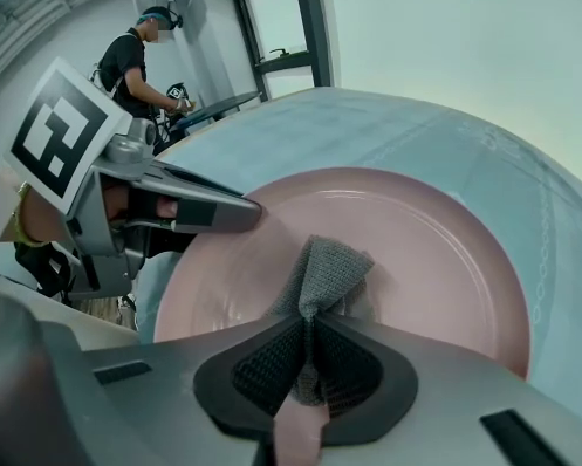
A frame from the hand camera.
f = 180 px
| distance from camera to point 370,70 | 673 mm |
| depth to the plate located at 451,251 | 108 mm |
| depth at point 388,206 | 149 mm |
